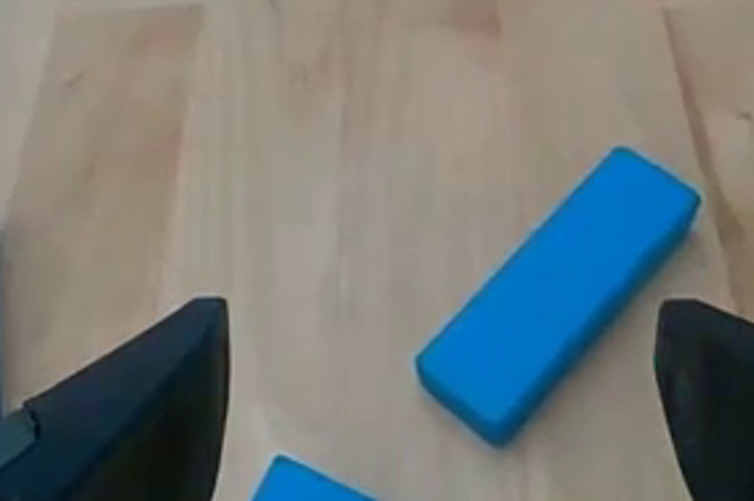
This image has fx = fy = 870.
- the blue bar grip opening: 2.6 cm
